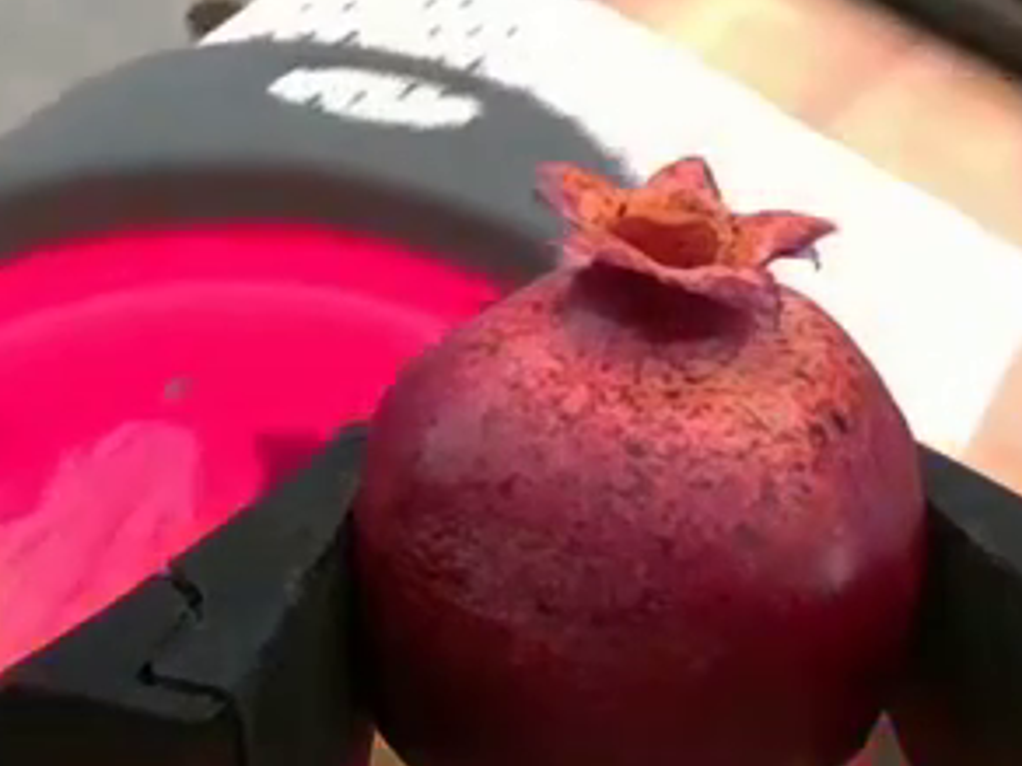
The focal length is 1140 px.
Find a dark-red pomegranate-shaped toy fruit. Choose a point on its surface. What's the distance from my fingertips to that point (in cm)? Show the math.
Where the fingertips would meet: at (621, 468), depth ≈ 11.0 cm
Dark-red pomegranate-shaped toy fruit: at (642, 515), depth ≈ 7.8 cm
Ahead = object depth - fingertip depth = 7.8 - 11.0 = -3.2 cm
Right of the fingertips ≈ -0.1 cm
Down from the fingertips ≈ -0.2 cm
Total distance = √(ahead² + right² + down²) = √((-3.2)² + (-0.1)² + (-0.2)²) = 3.2 cm
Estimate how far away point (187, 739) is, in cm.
5.4
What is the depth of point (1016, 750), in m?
0.074
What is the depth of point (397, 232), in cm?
19.0
